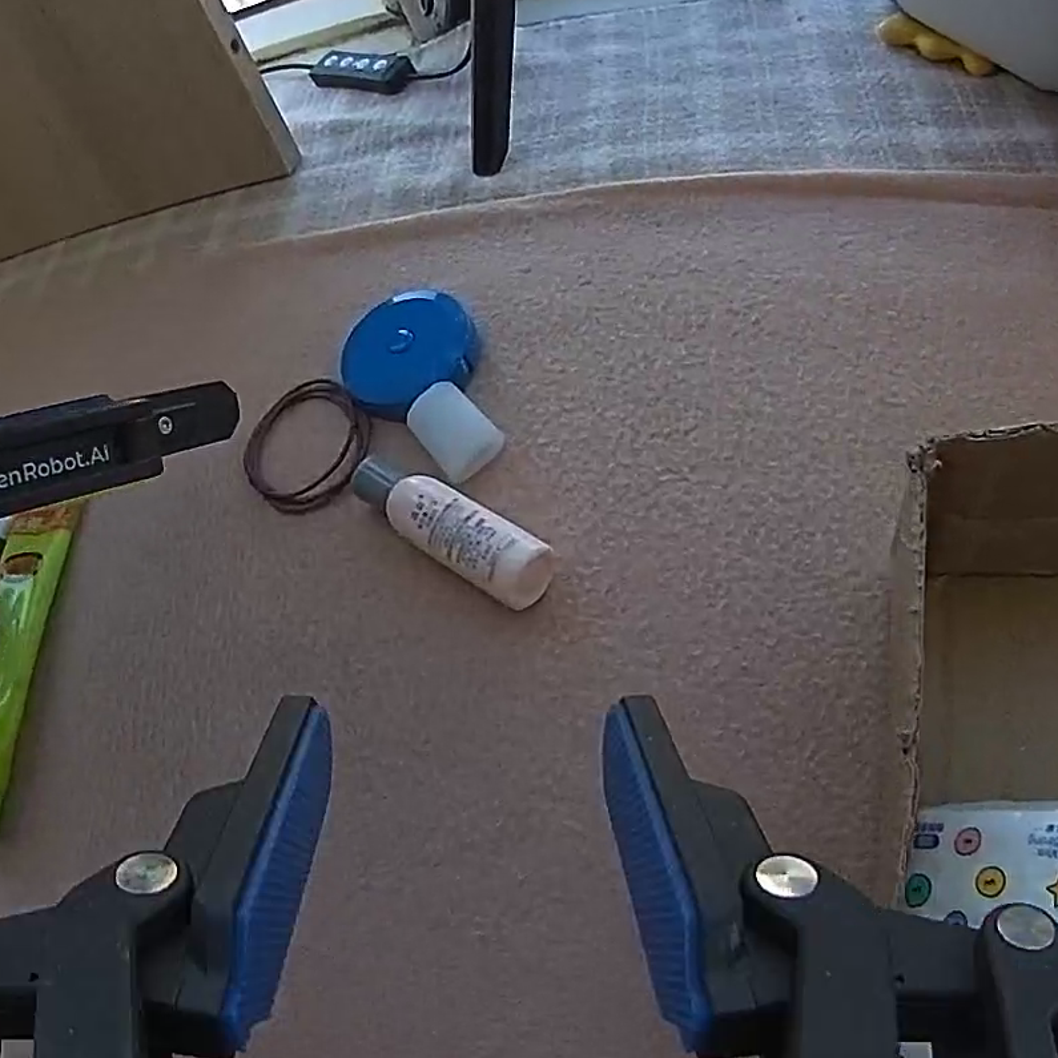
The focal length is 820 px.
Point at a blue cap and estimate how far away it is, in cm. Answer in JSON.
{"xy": [410, 344], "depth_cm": 28.4}
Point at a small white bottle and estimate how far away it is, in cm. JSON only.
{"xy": [493, 552], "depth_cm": 22.8}
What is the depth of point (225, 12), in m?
0.33
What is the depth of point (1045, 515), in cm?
16.2
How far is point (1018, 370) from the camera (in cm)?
20.9
